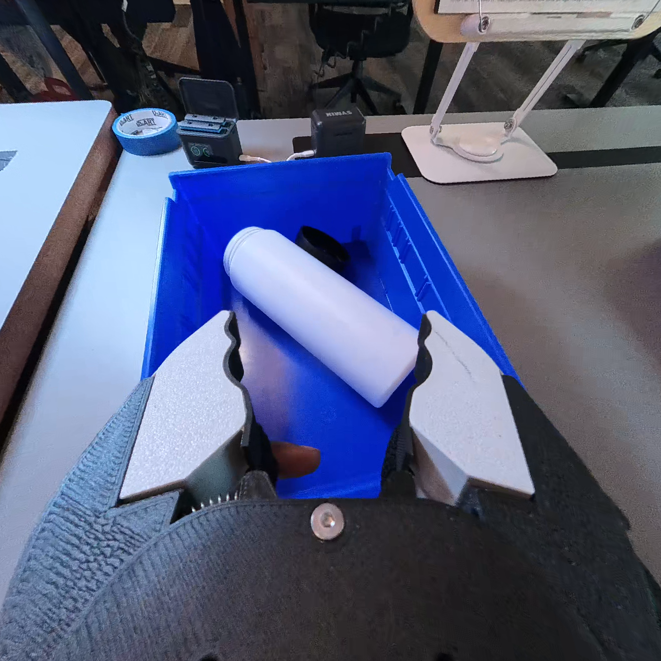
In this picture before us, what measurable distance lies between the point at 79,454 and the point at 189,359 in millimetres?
229

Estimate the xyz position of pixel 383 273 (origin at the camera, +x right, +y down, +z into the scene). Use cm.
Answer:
(6.1, -6.5, 32.0)

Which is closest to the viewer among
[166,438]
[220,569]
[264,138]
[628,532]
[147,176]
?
[220,569]

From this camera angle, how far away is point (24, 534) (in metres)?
0.202

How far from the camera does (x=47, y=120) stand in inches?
16.33

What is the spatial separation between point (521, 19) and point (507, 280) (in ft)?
0.924

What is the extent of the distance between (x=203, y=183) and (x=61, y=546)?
28.6 centimetres

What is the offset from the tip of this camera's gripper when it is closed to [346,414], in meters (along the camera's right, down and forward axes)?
(0.015, 0.085, 0.107)

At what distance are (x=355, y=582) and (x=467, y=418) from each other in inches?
1.84

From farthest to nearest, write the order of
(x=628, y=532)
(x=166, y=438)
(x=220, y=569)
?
1. (x=628, y=532)
2. (x=166, y=438)
3. (x=220, y=569)

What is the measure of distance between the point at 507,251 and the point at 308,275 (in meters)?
0.281

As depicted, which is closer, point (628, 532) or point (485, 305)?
point (628, 532)

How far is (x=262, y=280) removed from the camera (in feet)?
0.803

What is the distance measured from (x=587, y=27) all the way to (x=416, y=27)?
3781 mm

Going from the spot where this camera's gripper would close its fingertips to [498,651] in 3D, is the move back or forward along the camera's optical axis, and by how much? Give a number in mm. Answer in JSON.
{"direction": "back", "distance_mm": 107}

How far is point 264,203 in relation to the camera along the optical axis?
292 mm

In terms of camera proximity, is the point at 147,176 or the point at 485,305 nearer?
the point at 485,305

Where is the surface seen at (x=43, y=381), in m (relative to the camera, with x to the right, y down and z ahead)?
(-0.267, 0.048, 0.258)

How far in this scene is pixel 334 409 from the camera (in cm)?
25.3

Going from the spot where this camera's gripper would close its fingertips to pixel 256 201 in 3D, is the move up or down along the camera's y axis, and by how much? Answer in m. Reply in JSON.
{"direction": "up", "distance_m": 0.125}

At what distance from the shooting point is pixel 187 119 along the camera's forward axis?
39.1 centimetres

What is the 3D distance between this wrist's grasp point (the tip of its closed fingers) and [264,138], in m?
0.470

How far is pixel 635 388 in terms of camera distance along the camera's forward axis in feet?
0.889

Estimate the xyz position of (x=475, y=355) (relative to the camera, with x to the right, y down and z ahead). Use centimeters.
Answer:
(4.9, 0.9, 9.4)

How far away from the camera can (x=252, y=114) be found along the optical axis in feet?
5.527

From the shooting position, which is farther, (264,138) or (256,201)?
(264,138)

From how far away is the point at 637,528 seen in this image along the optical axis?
0.704 ft
